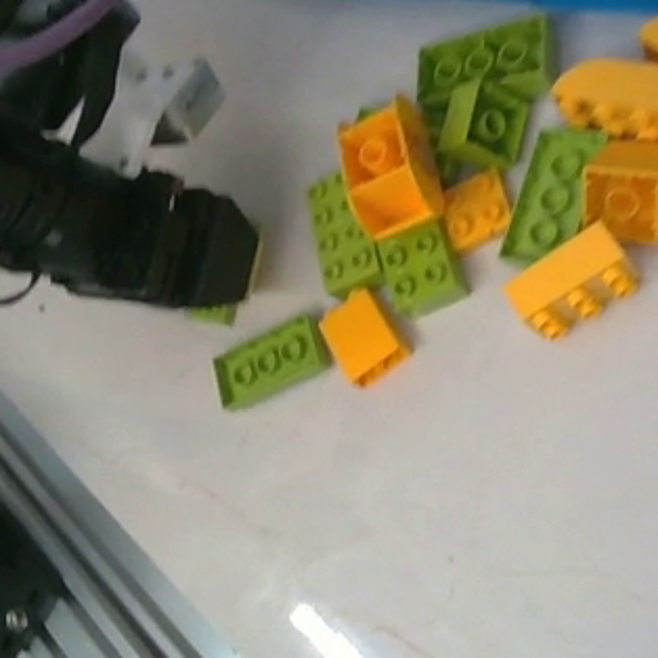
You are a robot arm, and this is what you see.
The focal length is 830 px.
1. If the fingers spread to 3in, is the orange lego at pixel column 585, row 273 narrow enough for them?
Yes
2. Would the lime-green brick at pixel column 422, row 273 be too wide for fingers opened to 0.73in?
Yes
3. For a robot that picked up the lime green brick at pixel column 283, row 357, which way would it carry it to reach the orange lego at pixel column 585, row 273, left or right in the frame?
Right
